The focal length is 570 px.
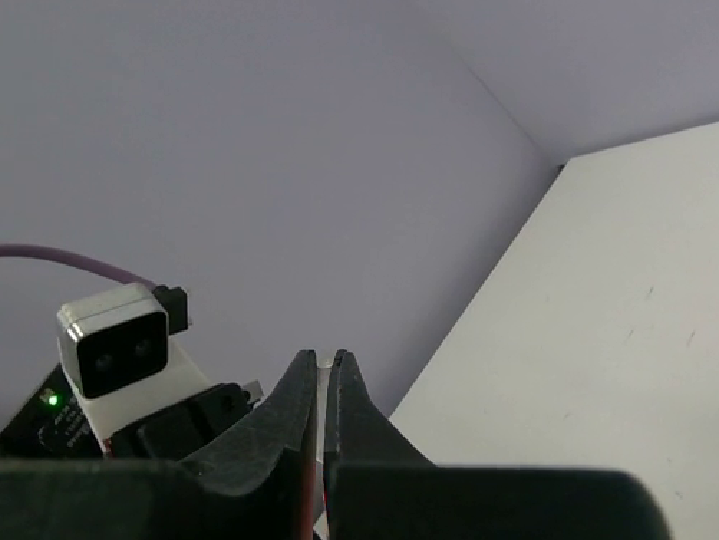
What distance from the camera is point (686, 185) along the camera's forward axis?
66.4 centimetres

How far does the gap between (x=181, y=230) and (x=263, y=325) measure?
16.9 cm

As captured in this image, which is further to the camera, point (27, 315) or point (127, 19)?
point (127, 19)

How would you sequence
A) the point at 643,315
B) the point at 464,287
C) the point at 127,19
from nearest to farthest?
the point at 643,315 → the point at 127,19 → the point at 464,287

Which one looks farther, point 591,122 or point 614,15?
point 591,122

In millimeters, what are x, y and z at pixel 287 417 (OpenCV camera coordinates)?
(-12, 26, 97)

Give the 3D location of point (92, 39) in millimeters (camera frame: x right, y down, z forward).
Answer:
(-330, -284, 695)

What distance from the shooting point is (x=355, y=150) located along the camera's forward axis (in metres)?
0.841

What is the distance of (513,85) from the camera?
88.7 centimetres

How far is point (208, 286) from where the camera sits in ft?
2.461

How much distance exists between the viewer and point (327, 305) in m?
0.820

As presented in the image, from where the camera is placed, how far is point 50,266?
664mm

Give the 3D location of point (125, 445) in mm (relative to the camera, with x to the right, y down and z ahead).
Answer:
(-100, 75, 234)

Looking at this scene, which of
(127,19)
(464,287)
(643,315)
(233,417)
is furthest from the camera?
(464,287)

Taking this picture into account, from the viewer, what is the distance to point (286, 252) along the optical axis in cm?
79.5

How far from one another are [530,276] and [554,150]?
28.2 cm

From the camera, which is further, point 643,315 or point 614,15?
point 614,15

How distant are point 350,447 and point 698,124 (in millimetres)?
810

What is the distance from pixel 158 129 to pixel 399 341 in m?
0.454

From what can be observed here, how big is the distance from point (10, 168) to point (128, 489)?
751 mm

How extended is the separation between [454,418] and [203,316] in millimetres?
352

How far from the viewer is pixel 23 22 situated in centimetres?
66.3

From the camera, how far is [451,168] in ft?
2.981
